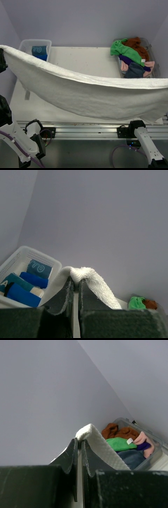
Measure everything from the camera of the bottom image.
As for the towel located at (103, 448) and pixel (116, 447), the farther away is pixel (116, 447).
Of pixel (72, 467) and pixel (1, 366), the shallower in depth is pixel (72, 467).
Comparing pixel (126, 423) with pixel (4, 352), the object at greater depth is pixel (126, 423).
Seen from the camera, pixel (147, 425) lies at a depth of 81.9 cm.
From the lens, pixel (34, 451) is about 92.4 cm away.
